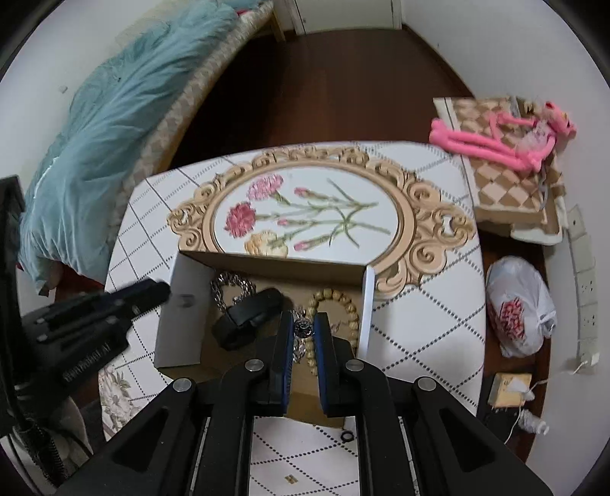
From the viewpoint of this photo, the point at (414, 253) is 0.22 metres away.
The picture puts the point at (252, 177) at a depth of 0.30 metres.
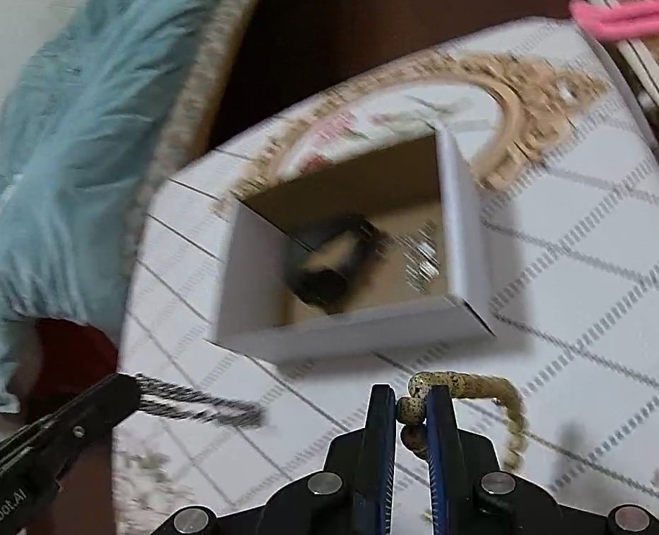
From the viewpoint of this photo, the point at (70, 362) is 0.72 metres away.
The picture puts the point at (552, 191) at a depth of 0.27 metres.
